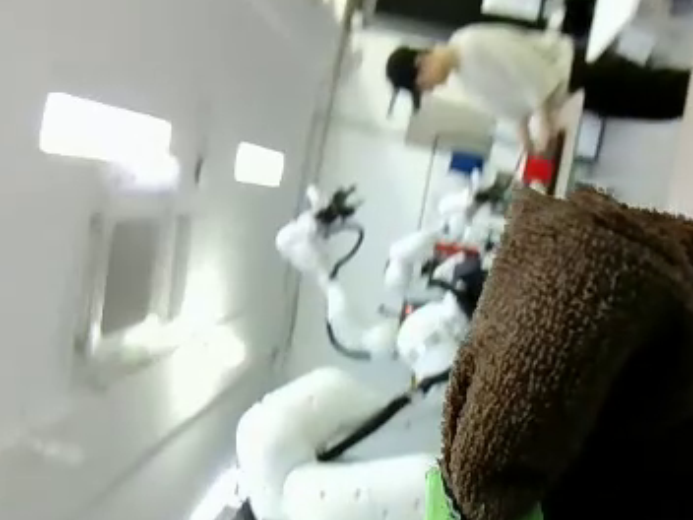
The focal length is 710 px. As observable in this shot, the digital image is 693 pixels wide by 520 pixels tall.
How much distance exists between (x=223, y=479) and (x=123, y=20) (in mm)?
3533

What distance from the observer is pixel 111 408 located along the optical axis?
3.26 metres

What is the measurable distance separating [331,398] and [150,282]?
2.62 metres

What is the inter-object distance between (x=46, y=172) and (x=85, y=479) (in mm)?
1426

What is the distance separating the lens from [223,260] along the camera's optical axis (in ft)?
14.76

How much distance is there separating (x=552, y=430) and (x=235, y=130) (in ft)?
14.15

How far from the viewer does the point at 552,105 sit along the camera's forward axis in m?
2.42

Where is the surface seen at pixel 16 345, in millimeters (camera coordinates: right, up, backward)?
(-1208, -293, -2429)

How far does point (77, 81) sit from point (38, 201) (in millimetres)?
472

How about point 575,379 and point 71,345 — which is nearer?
point 575,379

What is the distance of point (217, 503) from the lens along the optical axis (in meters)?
5.06

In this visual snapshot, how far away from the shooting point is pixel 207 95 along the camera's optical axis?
3787 mm

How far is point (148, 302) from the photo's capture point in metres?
3.53

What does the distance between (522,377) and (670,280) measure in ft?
0.10

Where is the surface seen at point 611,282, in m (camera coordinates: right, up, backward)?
(0.045, -0.004, -0.116)

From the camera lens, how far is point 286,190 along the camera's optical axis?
555.5 centimetres

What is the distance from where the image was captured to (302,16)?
509.9 cm

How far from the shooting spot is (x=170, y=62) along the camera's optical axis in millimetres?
3281

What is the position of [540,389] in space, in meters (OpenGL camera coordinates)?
(0.033, -0.022, -0.119)

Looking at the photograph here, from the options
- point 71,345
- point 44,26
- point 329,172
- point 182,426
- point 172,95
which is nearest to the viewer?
point 44,26

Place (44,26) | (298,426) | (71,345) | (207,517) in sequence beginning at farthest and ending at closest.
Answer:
(207,517) → (71,345) → (44,26) → (298,426)

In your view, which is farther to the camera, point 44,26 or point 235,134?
point 235,134

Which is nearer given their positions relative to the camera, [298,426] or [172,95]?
[298,426]
